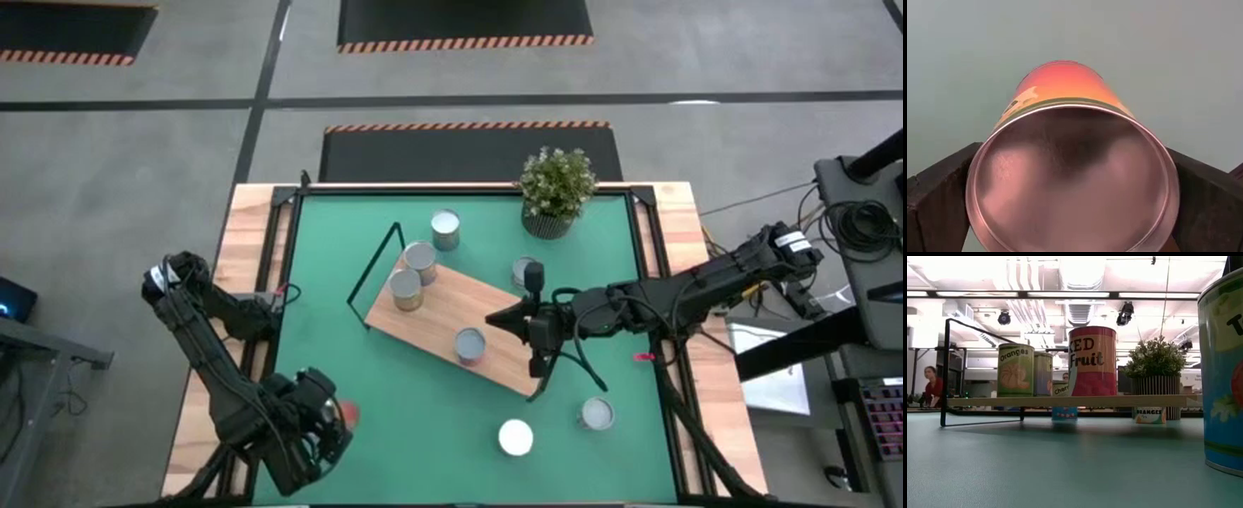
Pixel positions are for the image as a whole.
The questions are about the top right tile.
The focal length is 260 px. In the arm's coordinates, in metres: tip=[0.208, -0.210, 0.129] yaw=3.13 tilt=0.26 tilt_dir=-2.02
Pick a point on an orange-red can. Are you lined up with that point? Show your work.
Orange-red can: at (1072, 154)
Spot straight below the gripper: (1065, 154)
Error right in the image: about 0.000 m
Error up in the image: about 0.004 m
Image right, in the arm's axes = (cos(yaw), sin(yaw)) = (cos(3.13), sin(3.13)) = (-1.000, 0.012)
Image up, in the arm's axes = (-sin(yaw), cos(yaw)) = (-0.012, -1.000)
Move = error right * image right + error up * image up = 0.000 * (-1.000, 0.012) + 0.004 * (-0.012, -1.000) = (0.000, -0.004) m
New position = tip + move = (0.208, -0.210) + (0.000, -0.004) = (0.208, -0.214) m
Length of the move = sqrt(0.000^2 + (-0.004)^2) = 0.004 m
Lined up (within 0.02 m)? 0.004 < 0.02, so yes
